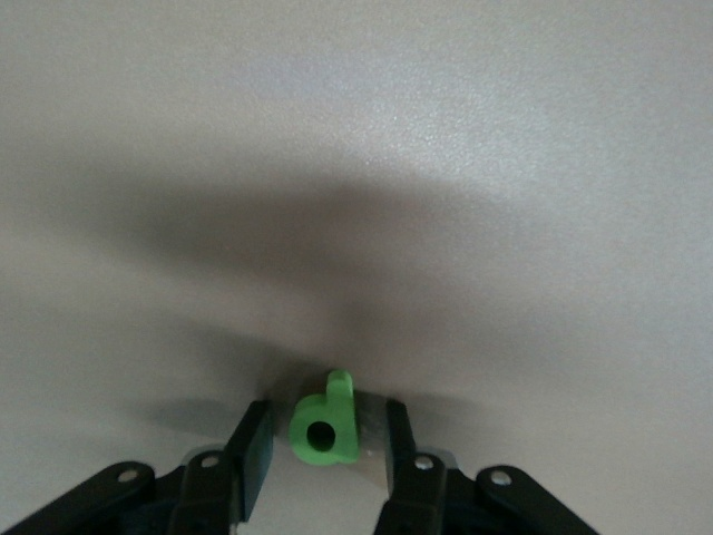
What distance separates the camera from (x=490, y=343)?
148 millimetres

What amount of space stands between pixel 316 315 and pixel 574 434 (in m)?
0.102

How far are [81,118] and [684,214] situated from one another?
7.70 inches

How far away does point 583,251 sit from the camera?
0.461 feet

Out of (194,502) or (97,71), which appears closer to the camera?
(194,502)

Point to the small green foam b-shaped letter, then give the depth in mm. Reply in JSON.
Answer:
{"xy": [324, 424], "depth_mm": 154}

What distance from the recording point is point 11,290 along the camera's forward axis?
149 millimetres

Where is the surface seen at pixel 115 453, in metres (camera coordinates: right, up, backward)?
(-0.093, -0.070, -0.162)

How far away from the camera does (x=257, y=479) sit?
14.0 centimetres

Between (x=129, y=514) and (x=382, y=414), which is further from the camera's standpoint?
(x=382, y=414)

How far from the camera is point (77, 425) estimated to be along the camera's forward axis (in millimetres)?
160

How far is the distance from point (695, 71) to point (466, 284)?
0.305 feet

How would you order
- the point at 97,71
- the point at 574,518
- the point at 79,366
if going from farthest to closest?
the point at 79,366, the point at 97,71, the point at 574,518

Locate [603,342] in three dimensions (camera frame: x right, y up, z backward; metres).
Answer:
(0.084, -0.025, -0.147)

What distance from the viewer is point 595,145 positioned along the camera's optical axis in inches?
5.26

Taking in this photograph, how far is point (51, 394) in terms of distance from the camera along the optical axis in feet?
0.518

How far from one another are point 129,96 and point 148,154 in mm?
18

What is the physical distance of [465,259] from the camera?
5.60 inches
